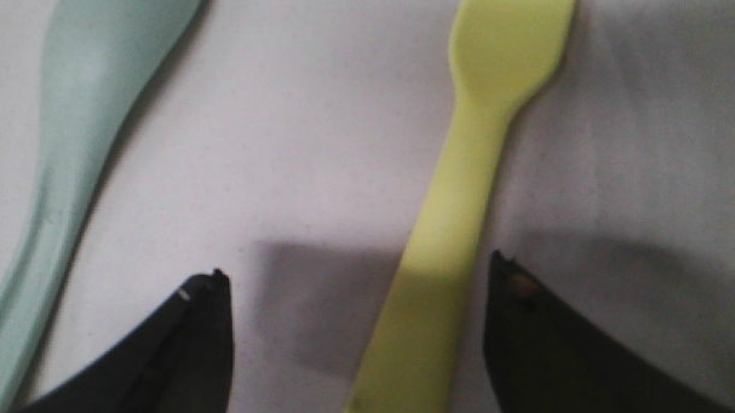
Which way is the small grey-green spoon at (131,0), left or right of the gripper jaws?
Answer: Left
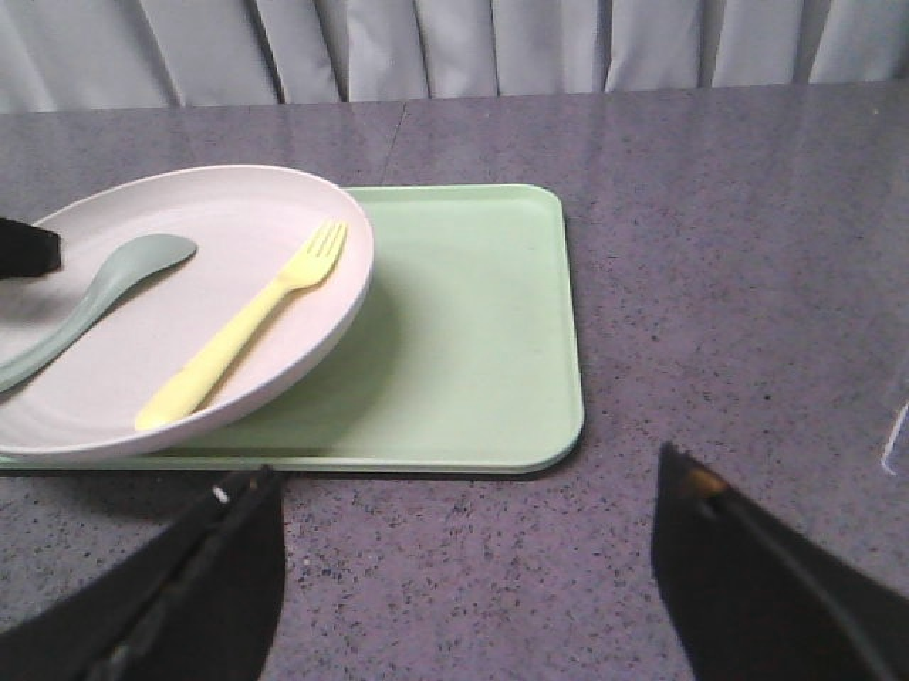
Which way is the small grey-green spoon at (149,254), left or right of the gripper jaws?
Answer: Left
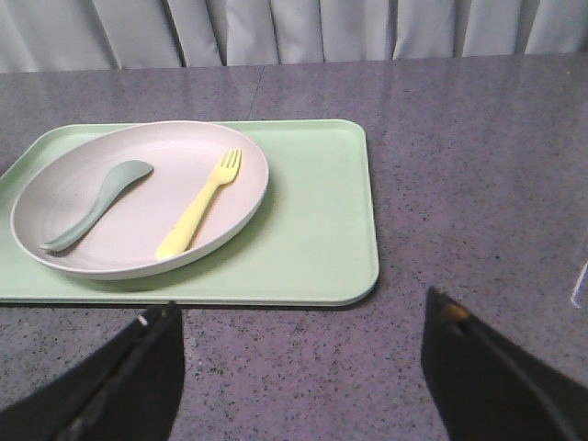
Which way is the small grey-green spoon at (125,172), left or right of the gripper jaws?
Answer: Left
